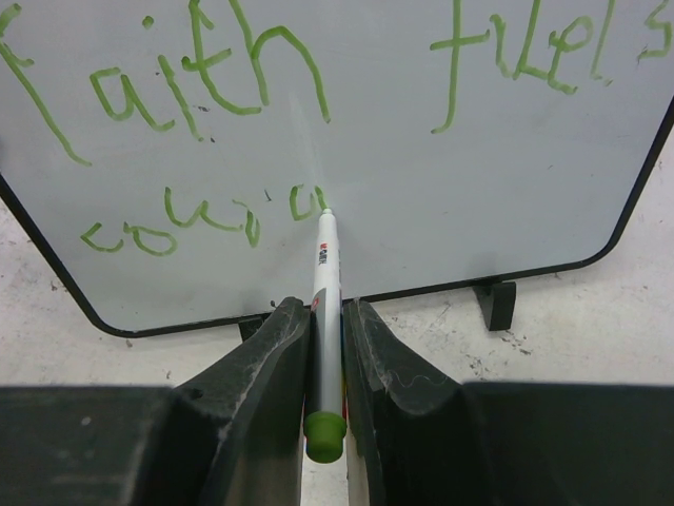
Is the spot at [514, 141] less than 40 cm from the camera?
Yep.
Is the spot at [391, 26] less than 13 cm from the camera?
Nope.
Is the spot at [200, 96] less than 8.6 cm from the camera?
Nope.
Is the spot at [673, 158] less than 20 cm from the camera?
Nope.
Is the spot at [672, 217] less than 70 cm from the camera?
Yep.
